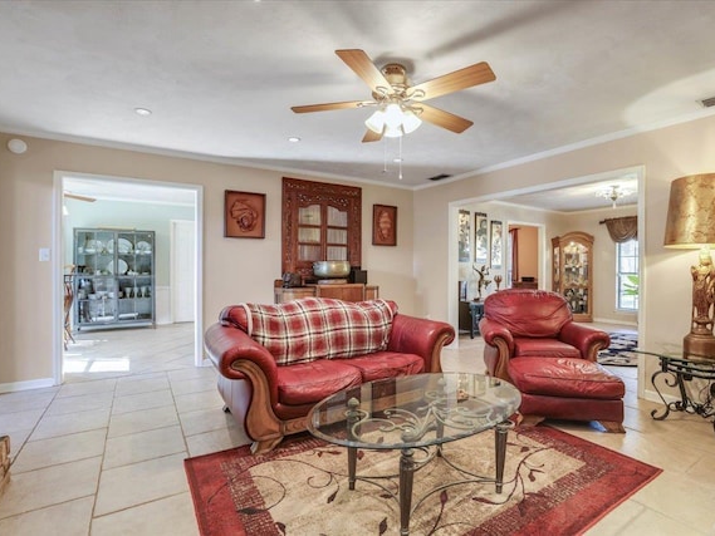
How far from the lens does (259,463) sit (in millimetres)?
2220

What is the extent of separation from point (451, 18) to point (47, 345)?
14.9ft

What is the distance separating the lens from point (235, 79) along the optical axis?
260cm

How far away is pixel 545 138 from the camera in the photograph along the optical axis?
3.63m

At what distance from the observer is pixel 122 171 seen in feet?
13.6

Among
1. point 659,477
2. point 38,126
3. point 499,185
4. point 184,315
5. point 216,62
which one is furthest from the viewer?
point 184,315

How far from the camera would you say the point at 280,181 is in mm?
4987

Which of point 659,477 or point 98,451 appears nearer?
point 659,477

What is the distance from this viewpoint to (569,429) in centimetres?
259

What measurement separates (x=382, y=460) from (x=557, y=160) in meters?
3.55

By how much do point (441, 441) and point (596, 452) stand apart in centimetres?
141

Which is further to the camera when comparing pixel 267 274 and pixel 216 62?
pixel 267 274

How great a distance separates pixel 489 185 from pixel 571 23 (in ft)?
9.64

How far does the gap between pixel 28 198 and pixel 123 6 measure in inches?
111

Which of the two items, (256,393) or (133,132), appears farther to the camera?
(133,132)

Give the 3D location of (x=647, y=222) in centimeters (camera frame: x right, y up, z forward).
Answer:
(259, 40, 322)

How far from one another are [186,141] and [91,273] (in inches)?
174

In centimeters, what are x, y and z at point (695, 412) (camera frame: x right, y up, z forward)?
(266, -114, 282)

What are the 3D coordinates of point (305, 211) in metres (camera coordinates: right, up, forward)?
(-0.70, 0.78, 5.17)

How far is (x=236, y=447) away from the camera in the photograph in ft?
8.02

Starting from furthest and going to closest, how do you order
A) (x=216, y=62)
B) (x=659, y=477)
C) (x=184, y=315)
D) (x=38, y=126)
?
(x=184, y=315), (x=38, y=126), (x=216, y=62), (x=659, y=477)

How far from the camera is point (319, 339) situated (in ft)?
10.0

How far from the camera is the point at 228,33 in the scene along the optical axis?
2072 millimetres
